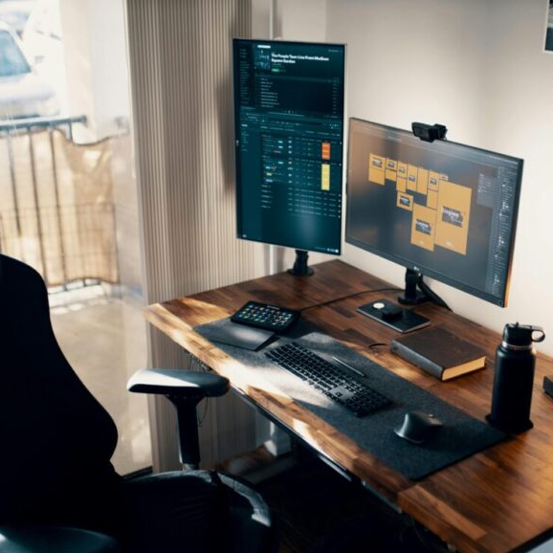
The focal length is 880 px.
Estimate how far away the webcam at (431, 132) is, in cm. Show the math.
Edges: (411, 130), (446, 133)
Actual size ~ 9.6 cm
Apparent size = sqrt((446 - 411)**2 + (133 - 130)**2) = 35 px
Distance from the camera = focal length * actual size / apparent size = 880 * 9.6 / 35 = 241.4 cm
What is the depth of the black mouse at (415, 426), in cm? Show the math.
Edges: (394, 430), (439, 430)
Actual size ~ 10.5 cm
Apparent size = 439 - 394 = 45 px
Distance from the camera = focal length * actual size / apparent size = 880 * 10.5 / 45 = 205.3 cm
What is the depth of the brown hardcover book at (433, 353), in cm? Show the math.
Edges: (404, 334), (475, 372)
Actual size ~ 21.9 cm
Apparent size = sqrt((475 - 404)**2 + (372 - 334)**2) = 81 px
Distance from the camera = focal length * actual size / apparent size = 880 * 21.9 / 81 = 237.9 cm
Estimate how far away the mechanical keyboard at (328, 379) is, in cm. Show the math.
Edges: (280, 344), (381, 410)
Actual size ~ 31.7 cm
Apparent size = sqrt((381 - 280)**2 + (410 - 344)**2) = 121 px
Distance from the camera = focal length * actual size / apparent size = 880 * 31.7 / 121 = 230.5 cm
